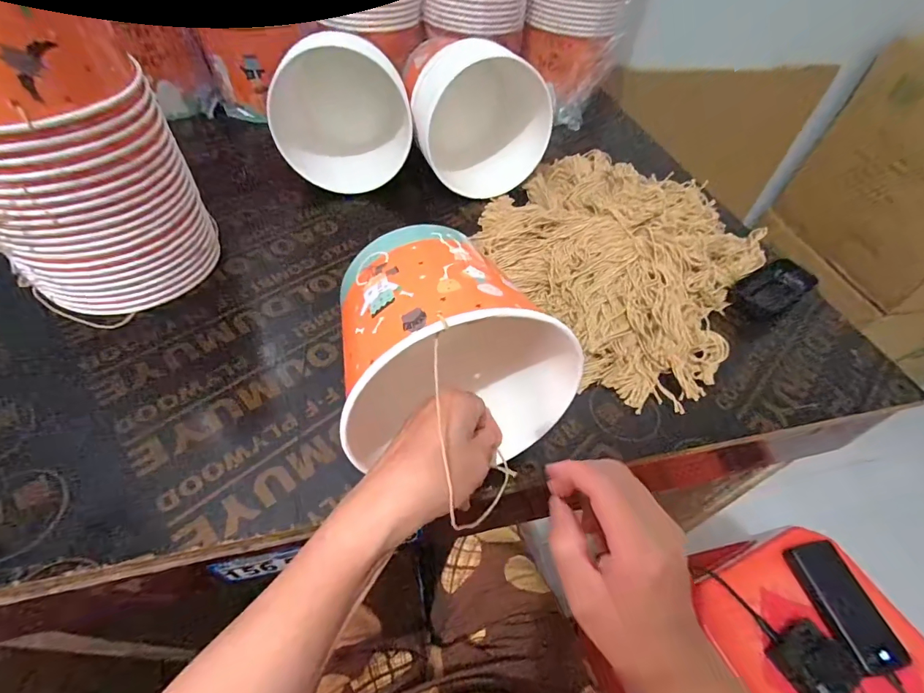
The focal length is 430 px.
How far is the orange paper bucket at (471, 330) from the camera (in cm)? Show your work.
Edge pixels: (367, 245), (367, 472)
Physical span ≈ 16.8 cm
Span in the image = 472 - 245 = 227 px
Distance from the camera = focal length * physical span / span in the image = 430 * 16.8 / 227 = 31.8 cm
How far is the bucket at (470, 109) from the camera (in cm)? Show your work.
Edge pixels: (480, 38), (480, 200)
Physical span ≈ 22.0 cm
Span in the image = 200 - 38 = 162 px
Distance from the camera = focal length * physical span / span in the image = 430 * 22.0 / 162 = 58.4 cm
